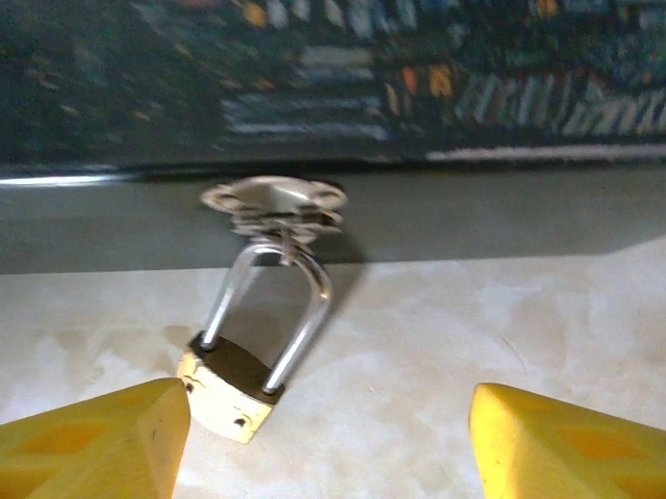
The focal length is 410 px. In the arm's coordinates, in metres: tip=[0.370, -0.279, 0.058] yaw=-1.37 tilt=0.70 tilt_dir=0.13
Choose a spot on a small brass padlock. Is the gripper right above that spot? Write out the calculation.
Small brass padlock: at (226, 393)
Where the gripper would land: (321, 387)
Offset right in the image ≈ -0.028 m
Offset up in the image ≈ 0.000 m
Image right, in the arm's axes = (cos(yaw), sin(yaw)) = (cos(-1.37), sin(-1.37)) = (0.199, -0.980)
Image up, in the arm's axes = (-sin(yaw), cos(yaw)) = (0.980, 0.199)
Move = offset right × image right + offset up × image up = -0.028 × (0.199, -0.980) + 0.000 × (0.980, 0.199) = (-0.006, 0.027) m
Goal = tip + move = (0.370, -0.279) + (-0.006, 0.027) = (0.364, -0.252) m
Distance to move = √((-0.006)² + 0.027²) = 0.028 m
Lined up (within 0.02 m)? 0.028 ≥ 0.02, so no
